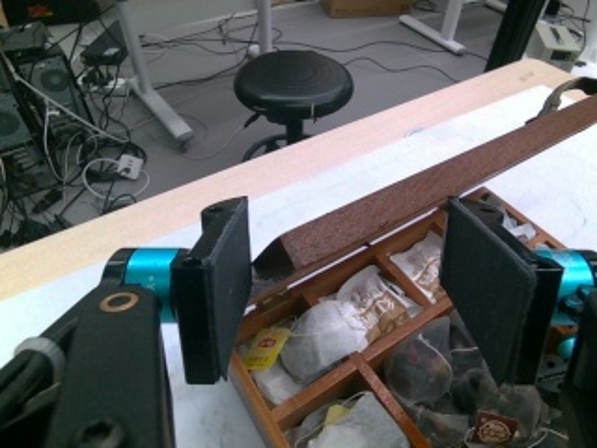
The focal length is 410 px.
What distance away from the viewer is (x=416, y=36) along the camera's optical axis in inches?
88.50

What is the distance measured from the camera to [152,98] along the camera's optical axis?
5.405 feet

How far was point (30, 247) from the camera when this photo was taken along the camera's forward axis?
0.384m

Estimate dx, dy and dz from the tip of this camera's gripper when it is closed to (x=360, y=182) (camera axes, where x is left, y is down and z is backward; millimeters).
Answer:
(-53, -52, -316)

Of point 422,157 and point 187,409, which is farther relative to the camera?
point 422,157

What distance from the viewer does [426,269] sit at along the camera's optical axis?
11.48 inches

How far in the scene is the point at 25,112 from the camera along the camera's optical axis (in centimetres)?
125.2

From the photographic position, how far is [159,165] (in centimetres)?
149.1

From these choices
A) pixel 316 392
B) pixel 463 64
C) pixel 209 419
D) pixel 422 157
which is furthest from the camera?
pixel 463 64

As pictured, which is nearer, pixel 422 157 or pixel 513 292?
pixel 513 292

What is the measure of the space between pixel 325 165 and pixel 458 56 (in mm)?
1997

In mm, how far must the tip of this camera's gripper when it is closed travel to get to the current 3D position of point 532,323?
50

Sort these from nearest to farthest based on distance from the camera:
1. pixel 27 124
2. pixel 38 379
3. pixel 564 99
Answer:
1. pixel 38 379
2. pixel 564 99
3. pixel 27 124

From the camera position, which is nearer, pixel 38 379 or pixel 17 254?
pixel 38 379

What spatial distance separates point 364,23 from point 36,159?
1.874 metres

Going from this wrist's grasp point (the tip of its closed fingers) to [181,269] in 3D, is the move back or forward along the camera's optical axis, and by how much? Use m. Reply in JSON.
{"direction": "back", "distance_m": 0.035}

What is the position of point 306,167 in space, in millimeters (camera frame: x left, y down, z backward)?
(-10, -65, -461)

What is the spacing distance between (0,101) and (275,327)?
129.7 cm

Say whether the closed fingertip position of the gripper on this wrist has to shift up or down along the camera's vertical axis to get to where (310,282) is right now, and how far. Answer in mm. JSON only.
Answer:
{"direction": "down", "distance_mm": 33}

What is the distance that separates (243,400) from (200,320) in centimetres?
20.4

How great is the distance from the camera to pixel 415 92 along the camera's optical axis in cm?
183.9

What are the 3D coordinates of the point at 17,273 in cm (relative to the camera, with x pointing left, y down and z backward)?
(24.5, 4.3, -36.0)

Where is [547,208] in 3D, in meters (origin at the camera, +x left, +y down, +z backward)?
(-0.257, -0.016, -0.408)

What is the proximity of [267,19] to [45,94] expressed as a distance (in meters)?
0.925

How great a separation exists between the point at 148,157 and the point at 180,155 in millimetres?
114

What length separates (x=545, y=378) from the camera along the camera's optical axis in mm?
202

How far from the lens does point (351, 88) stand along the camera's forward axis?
3.381 ft
